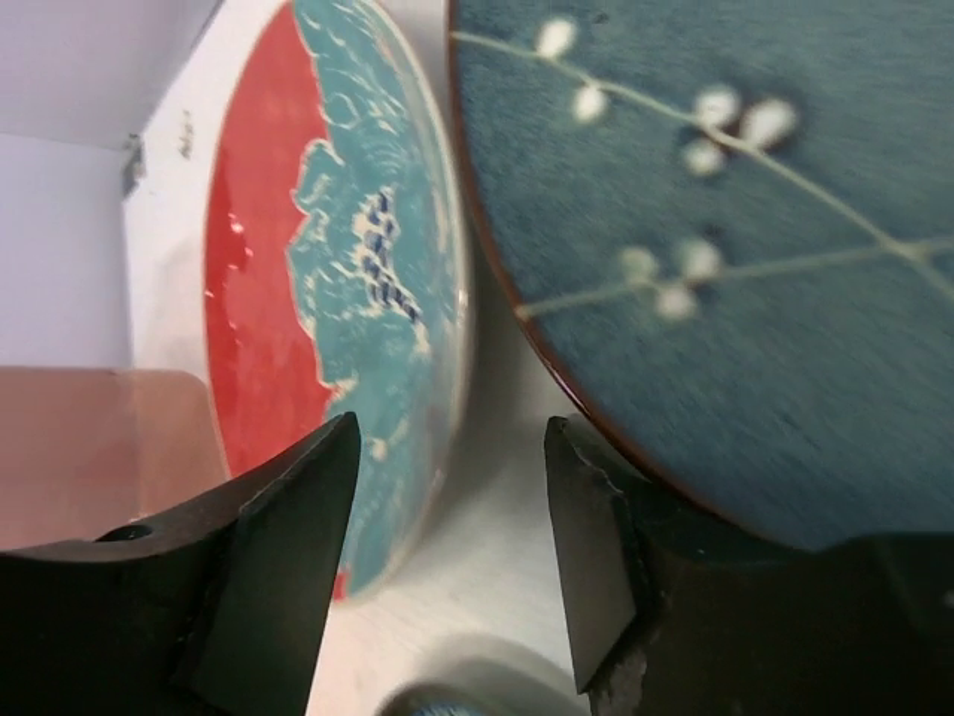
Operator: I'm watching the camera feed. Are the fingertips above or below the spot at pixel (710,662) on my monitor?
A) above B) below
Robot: A) above
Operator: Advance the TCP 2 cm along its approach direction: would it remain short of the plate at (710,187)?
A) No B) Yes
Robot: A) No
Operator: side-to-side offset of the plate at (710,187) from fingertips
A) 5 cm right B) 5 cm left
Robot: A) 5 cm right
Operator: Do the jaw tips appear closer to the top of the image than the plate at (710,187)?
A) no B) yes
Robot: A) no
